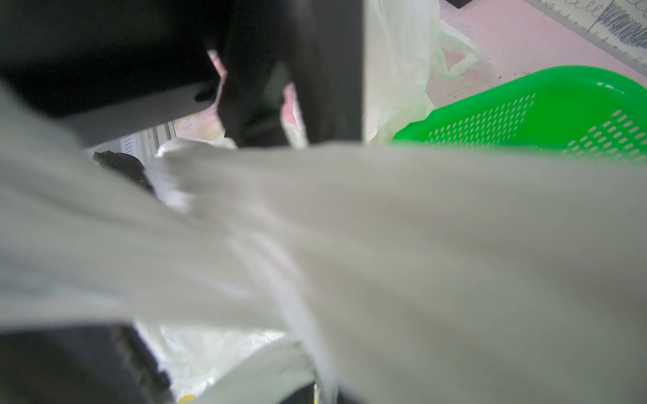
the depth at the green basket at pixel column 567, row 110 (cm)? 27.0 cm.
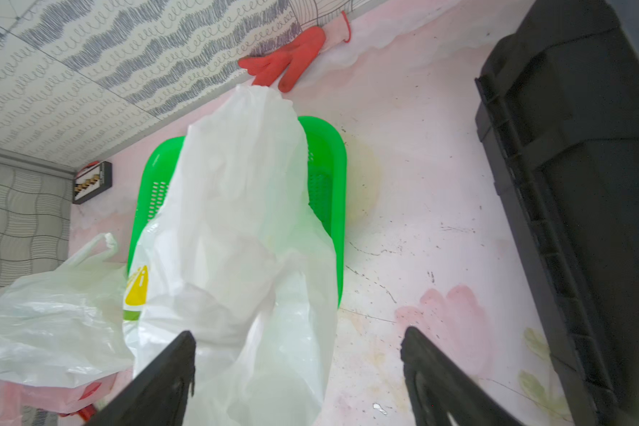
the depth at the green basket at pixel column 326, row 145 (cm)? 32.4 cm.
